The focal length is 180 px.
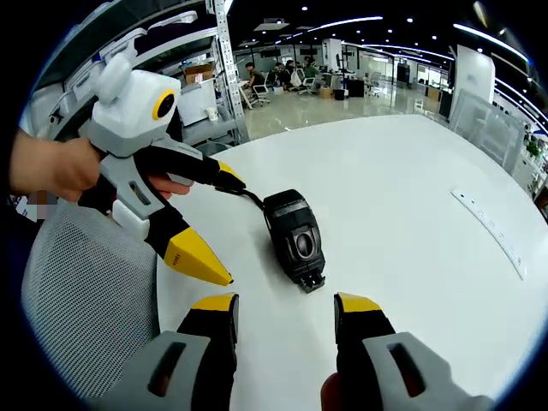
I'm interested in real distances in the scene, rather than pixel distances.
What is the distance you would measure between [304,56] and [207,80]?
5598mm

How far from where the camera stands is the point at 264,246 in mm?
247

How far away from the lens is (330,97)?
149.11 inches

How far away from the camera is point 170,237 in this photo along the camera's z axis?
0.298 feet

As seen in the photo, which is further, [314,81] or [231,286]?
[314,81]

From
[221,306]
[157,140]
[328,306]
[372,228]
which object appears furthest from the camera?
[372,228]

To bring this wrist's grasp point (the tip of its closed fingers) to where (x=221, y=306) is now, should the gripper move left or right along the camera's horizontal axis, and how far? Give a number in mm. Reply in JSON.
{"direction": "left", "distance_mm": 36}

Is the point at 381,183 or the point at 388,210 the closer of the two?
the point at 388,210

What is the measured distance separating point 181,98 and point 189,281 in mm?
1118

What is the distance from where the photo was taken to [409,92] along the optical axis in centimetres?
387.4

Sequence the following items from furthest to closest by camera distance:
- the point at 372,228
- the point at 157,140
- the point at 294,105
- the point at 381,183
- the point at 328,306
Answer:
1. the point at 294,105
2. the point at 381,183
3. the point at 372,228
4. the point at 328,306
5. the point at 157,140

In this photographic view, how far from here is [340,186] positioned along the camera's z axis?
1.028 feet

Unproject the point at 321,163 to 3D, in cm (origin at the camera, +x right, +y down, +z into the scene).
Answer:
(8.6, -10.1, 37.5)

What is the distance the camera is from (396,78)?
3.968 m

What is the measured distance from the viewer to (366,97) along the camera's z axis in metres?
3.857

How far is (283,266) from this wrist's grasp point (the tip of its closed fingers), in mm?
82

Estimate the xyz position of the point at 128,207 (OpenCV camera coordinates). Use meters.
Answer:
(-0.088, -0.002, 0.077)

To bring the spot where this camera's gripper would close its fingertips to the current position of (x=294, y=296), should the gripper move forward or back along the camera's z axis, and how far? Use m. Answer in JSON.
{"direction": "forward", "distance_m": 0.065}

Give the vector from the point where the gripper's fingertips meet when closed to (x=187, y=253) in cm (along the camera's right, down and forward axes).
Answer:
(-5.9, -3.7, -3.2)

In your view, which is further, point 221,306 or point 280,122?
point 280,122

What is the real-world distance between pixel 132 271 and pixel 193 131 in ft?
3.050

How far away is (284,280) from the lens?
207mm

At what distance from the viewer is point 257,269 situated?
0.730 feet

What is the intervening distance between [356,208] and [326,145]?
22.4 cm

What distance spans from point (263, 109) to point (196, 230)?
422.1 centimetres

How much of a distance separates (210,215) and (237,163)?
0.551ft

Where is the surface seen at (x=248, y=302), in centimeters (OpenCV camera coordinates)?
(-3.8, 10.8, 19.1)
